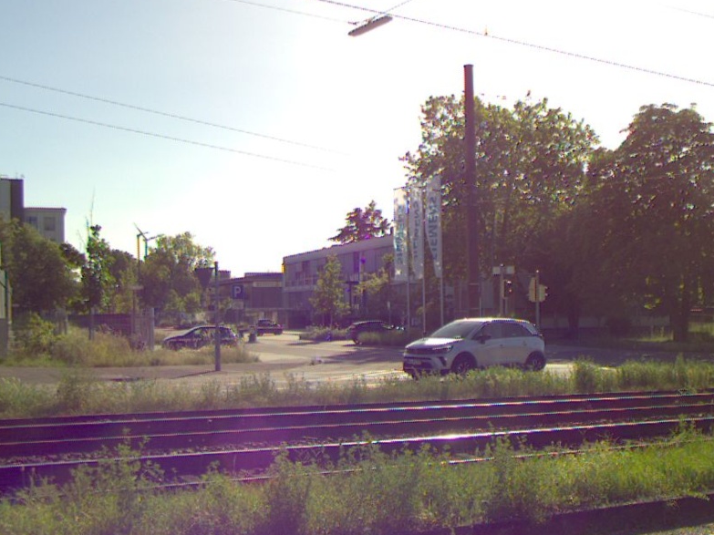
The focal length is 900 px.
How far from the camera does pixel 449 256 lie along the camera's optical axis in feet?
204

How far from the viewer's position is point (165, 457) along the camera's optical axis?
861cm

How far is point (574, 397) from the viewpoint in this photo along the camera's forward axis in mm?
15700

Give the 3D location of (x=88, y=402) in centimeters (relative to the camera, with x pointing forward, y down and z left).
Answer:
(1247, 182, 377)

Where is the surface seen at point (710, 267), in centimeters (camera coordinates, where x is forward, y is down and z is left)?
(4551, 1, -1773)

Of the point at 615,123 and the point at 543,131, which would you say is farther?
the point at 543,131

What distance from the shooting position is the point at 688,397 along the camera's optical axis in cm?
1691

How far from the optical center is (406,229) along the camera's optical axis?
5800 cm

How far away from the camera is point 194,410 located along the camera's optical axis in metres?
12.1

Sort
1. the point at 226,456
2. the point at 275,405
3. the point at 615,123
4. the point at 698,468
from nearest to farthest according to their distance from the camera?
the point at 698,468, the point at 226,456, the point at 275,405, the point at 615,123

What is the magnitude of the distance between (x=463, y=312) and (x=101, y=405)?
2364 centimetres

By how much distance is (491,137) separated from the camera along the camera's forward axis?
202 feet

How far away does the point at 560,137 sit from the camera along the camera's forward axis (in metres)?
65.2

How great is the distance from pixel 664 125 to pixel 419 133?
2164 centimetres

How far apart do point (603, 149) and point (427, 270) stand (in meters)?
17.6

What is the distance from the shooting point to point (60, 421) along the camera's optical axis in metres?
11.0

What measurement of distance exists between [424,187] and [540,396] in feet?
134

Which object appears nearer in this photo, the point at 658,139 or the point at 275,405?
the point at 275,405

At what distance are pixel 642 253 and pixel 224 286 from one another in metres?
22.0

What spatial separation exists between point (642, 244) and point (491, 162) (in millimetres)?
16874

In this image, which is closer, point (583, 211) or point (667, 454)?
point (667, 454)

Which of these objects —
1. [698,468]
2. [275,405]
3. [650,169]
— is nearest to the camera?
[698,468]

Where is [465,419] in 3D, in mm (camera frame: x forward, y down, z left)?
(12545, 2053, -1512)
